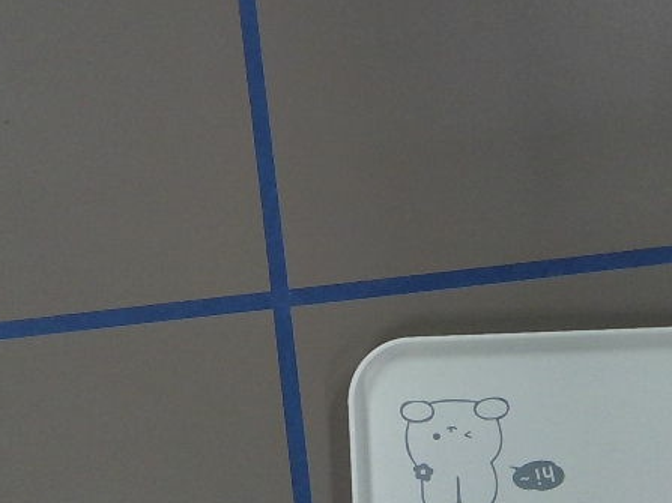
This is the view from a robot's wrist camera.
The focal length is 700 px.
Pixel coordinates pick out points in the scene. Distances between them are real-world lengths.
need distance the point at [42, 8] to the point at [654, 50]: Approx. 13.9 inches.
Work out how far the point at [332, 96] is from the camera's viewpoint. Approx. 15.9 inches.
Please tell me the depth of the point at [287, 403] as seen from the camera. Approx. 15.1 inches.
